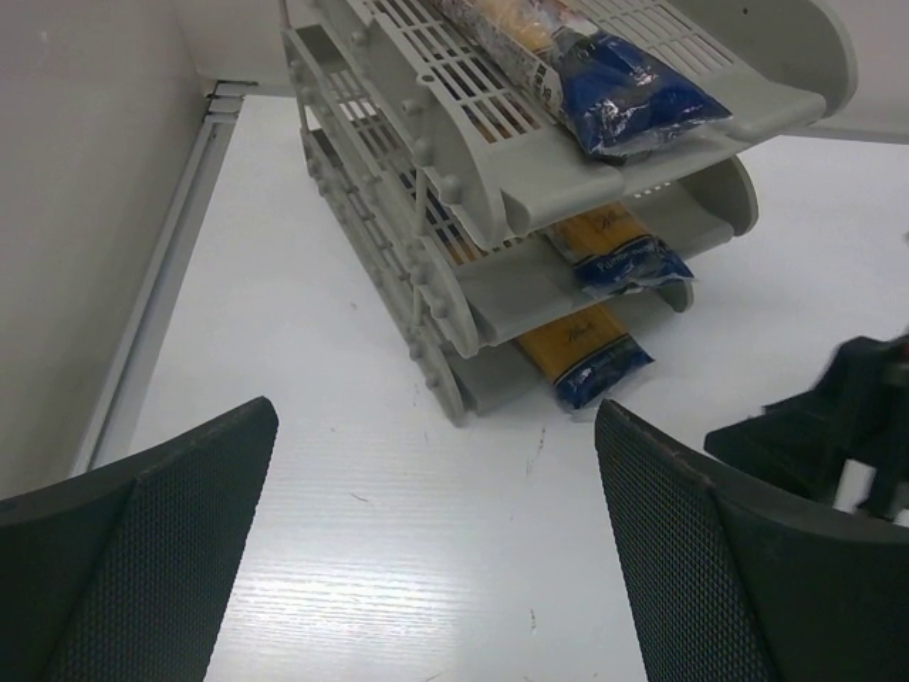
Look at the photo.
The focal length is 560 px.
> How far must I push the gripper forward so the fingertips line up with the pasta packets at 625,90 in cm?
Approx. 18.5 centimeters.
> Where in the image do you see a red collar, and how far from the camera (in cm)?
I can't tell, because I don't see any red collar.
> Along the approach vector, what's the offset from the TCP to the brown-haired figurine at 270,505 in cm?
I can't spot any brown-haired figurine.
